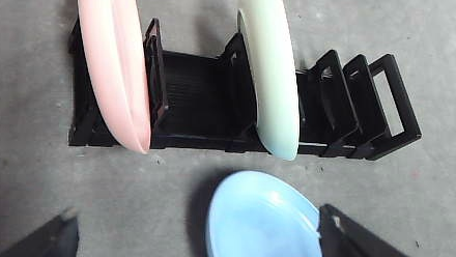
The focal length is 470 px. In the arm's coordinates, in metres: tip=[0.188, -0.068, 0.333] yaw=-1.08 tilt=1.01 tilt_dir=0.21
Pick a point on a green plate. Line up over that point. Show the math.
Green plate: at (269, 56)
Spot straight below the gripper: below the picture
Offset right in the picture ≈ 0.126 m
Offset up in the picture ≈ 0.209 m
Picture right, in the arm's axes = (cos(yaw), sin(yaw)) = (cos(-1.08), sin(-1.08)) = (0.471, -0.882)
Picture up, in the arm's axes = (-sin(yaw), cos(yaw)) = (0.882, 0.471)
Move = offset right · picture right + offset up · picture up = 0.126 · (0.471, -0.882) + 0.209 · (0.882, 0.471) = (0.244, -0.013) m
Goal = tip + move = (0.188, -0.068) + (0.244, -0.013) = (0.432, -0.081) m
Distance to move = √(0.244² + (-0.013)²) = 0.244 m
Lined up before the move (within 0.02 m)? 0.244 ≥ 0.02, so no
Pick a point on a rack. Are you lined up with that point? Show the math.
Rack: at (192, 97)
Spot straight below the gripper: below the picture
Offset right in the picture ≈ 0.120 m
Offset up in the picture ≈ 0.262 m
Picture right, in the arm's axes = (cos(yaw), sin(yaw)) = (cos(-1.08), sin(-1.08)) = (0.471, -0.882)
Picture up, in the arm's axes = (-sin(yaw), cos(yaw)) = (0.882, 0.471)
Move = offset right · picture right + offset up · picture up = 0.120 · (0.471, -0.882) + 0.262 · (0.882, 0.471) = (0.288, 0.018) m
Goal = tip + move = (0.188, -0.068) + (0.288, 0.018) = (0.476, -0.050) m
Distance to move = √(0.288² + 0.018²) = 0.289 m
Lined up (within 0.02 m)? 0.289 ≥ 0.02, so no
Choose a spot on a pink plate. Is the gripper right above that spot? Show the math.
Pink plate: at (114, 46)
Spot straight below the gripper: below the picture
Offset right in the picture ≈ -0.003 m
Offset up in the picture ≈ 0.173 m
Picture right, in the arm's axes = (cos(yaw), sin(yaw)) = (cos(-1.08), sin(-1.08)) = (0.471, -0.882)
Picture up, in the arm's axes = (-sin(yaw), cos(yaw)) = (0.882, 0.471)
Move = offset right · picture right + offset up · picture up = -0.003 · (0.471, -0.882) + 0.173 · (0.882, 0.471) = (0.151, 0.084) m
Goal = tip + move = (0.188, -0.068) + (0.151, 0.084) = (0.339, 0.016) m
Distance to move = √(0.151² + 0.084²) = 0.173 m
Lined up (within 0.02 m)? 0.173 ≥ 0.02, so no
